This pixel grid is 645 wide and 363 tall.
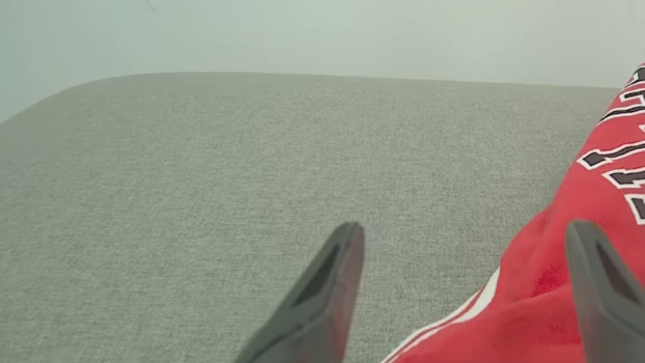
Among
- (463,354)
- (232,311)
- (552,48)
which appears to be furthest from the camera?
(552,48)

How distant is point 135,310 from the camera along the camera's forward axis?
237 mm

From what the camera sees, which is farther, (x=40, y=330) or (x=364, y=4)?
(x=364, y=4)

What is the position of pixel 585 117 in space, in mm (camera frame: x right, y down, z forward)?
(193, -50, 345)

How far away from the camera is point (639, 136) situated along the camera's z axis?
8.14 inches

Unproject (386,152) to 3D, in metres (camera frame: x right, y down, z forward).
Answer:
(0.040, -0.018, 0.319)

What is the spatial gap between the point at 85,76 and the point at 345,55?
322 millimetres

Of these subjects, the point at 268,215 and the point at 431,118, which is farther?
the point at 431,118

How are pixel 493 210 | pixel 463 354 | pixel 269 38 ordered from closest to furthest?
pixel 463 354 < pixel 493 210 < pixel 269 38

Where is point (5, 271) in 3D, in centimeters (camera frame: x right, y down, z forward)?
(-14.7, 4.4, 27.5)

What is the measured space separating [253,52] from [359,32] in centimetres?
12.9

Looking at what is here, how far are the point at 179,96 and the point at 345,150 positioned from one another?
17.5 centimetres

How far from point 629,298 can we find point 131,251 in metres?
0.24

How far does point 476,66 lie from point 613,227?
46.3cm

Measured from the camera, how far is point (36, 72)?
721mm

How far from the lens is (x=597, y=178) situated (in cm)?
18.7

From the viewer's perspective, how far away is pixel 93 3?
0.66 m

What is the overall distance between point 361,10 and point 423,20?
0.235 ft

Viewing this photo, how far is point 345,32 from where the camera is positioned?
0.61 meters

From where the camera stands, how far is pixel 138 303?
0.24 m

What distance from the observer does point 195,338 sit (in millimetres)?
219

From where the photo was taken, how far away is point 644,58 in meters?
0.54

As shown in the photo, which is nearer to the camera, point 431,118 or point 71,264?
point 71,264
